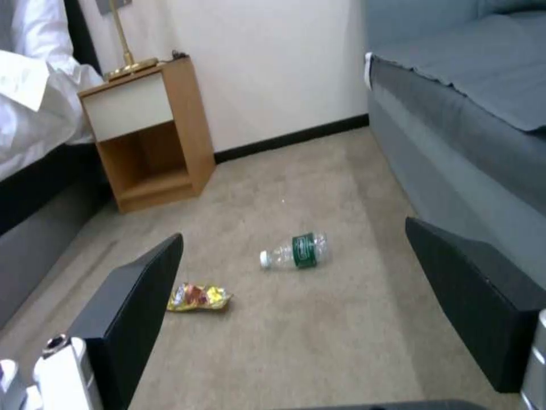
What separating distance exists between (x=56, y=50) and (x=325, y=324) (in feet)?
4.647

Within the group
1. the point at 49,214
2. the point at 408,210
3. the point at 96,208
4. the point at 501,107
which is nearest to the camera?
the point at 501,107

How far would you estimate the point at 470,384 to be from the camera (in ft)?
1.389

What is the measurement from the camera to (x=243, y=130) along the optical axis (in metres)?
1.475

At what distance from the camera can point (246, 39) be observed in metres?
1.331

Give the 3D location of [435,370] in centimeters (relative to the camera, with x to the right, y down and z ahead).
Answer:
(26.4, 20.5, 45.0)

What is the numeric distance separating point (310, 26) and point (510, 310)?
137.1cm

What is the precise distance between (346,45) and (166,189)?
96.0cm

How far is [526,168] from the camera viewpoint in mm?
289

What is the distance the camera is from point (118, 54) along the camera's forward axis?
1.406m

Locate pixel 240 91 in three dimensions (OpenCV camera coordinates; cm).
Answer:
(-15.9, -41.7, 141.2)

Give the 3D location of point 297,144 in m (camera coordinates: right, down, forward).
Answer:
(0.127, -0.221, 1.456)

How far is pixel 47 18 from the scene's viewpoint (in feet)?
3.998

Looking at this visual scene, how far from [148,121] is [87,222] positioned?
0.540 metres

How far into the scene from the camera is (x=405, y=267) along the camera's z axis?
0.635m

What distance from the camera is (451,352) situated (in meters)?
0.466

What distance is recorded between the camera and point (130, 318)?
0.083 m

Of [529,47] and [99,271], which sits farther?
[99,271]

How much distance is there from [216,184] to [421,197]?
91.2 cm

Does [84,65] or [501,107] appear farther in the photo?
[84,65]

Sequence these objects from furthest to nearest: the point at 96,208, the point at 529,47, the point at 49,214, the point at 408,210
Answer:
the point at 96,208 → the point at 49,214 → the point at 408,210 → the point at 529,47

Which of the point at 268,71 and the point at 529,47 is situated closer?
the point at 529,47

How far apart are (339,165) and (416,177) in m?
0.491
